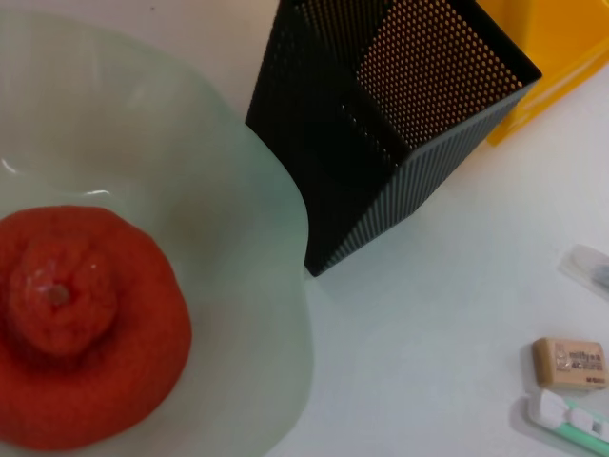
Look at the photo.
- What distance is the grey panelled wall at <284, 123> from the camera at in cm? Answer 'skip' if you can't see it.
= skip
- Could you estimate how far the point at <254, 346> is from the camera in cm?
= 21.6
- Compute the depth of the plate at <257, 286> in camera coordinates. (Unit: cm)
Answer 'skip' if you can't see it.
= 22.5
